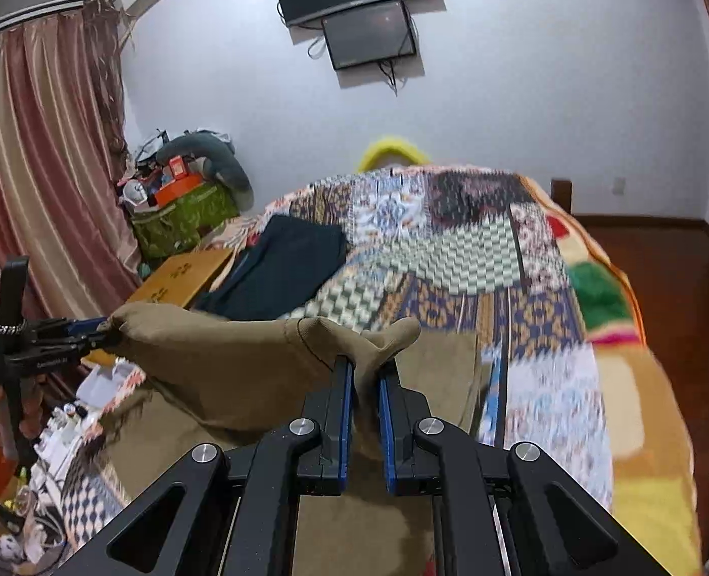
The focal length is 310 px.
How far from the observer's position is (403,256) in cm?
55.5

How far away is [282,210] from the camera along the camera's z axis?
0.847 m

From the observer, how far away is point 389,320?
0.404m

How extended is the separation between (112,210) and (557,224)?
2.175 m

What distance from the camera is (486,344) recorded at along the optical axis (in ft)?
1.193

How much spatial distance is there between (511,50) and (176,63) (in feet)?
6.181

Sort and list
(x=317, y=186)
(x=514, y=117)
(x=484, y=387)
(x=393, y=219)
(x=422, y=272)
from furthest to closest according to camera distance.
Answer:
1. (x=514, y=117)
2. (x=317, y=186)
3. (x=393, y=219)
4. (x=422, y=272)
5. (x=484, y=387)

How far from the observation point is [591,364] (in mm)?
237

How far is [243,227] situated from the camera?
1.140 meters

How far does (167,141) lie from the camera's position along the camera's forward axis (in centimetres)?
157.4

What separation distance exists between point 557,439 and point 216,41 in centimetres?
207.6

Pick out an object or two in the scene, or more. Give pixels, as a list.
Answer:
- khaki pants [218, 355]
- striped curtain [26, 183]

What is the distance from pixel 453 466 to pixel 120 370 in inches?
28.69

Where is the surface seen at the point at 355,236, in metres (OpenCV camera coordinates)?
(0.002, -0.123, 0.741)

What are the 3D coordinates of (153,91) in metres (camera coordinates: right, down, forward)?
(-1.353, -1.318, 1.466)

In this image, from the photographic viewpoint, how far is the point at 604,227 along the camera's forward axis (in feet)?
4.441

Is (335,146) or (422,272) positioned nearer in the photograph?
(422,272)
